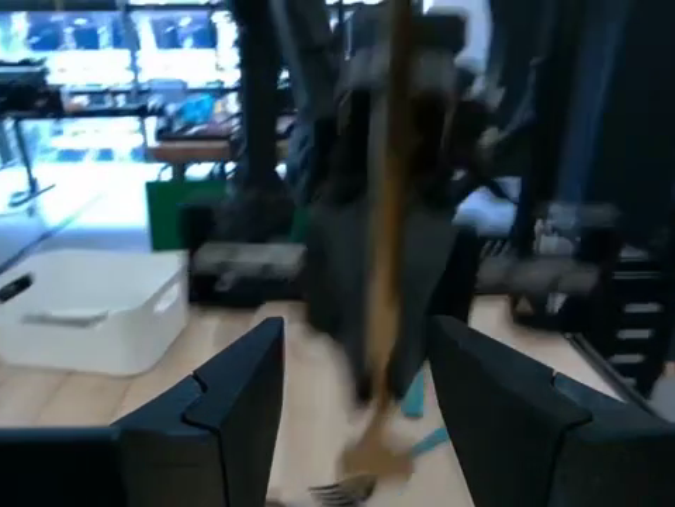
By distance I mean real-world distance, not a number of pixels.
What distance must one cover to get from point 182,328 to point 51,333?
0.138m

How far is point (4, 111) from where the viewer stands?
3.400 meters

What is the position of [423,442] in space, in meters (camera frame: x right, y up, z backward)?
(0.073, -0.160, -0.386)

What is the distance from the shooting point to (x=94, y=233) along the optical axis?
3118mm

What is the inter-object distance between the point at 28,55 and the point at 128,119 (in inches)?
33.63

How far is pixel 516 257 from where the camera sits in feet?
0.649

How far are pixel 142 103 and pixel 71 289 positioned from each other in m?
3.317

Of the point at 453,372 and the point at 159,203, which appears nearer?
the point at 453,372

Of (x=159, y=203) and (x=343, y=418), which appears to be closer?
(x=343, y=418)

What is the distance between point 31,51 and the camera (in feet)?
10.873

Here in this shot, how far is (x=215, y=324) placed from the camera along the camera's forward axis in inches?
21.71

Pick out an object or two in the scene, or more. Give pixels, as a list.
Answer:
- gold fork (391, 211)

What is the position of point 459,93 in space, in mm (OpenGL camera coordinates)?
(49, 65, -187)

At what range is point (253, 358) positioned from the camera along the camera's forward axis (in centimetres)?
8.0

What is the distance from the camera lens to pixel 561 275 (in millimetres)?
195

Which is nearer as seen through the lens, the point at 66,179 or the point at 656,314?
the point at 656,314

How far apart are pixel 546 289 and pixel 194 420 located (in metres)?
0.173

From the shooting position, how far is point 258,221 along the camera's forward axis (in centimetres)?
20.5
